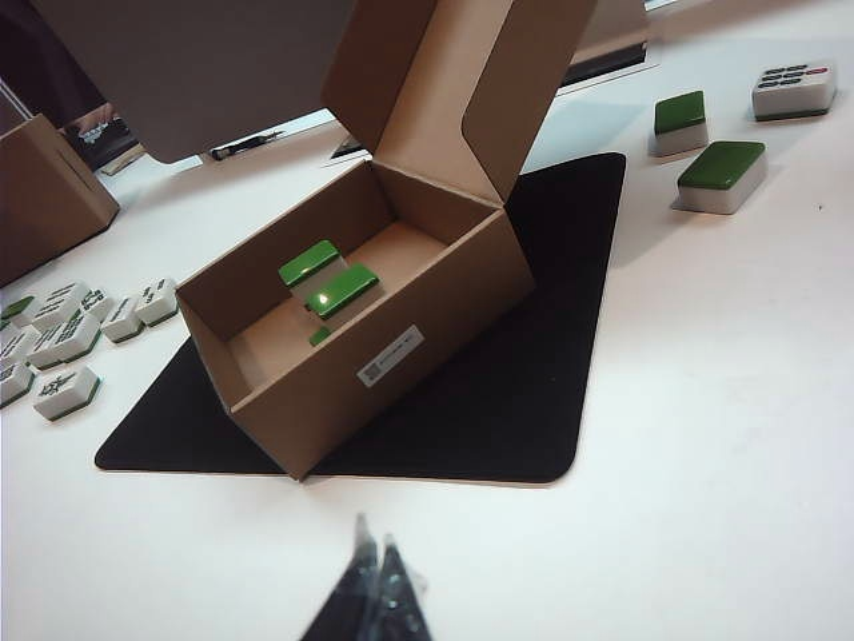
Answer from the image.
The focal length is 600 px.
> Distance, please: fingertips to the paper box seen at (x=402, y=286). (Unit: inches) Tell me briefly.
9.3 inches.
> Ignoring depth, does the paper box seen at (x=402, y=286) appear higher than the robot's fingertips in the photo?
Yes.
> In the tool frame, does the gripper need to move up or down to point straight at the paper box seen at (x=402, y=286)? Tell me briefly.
The gripper should go down.
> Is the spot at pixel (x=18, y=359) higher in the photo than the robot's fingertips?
Yes.
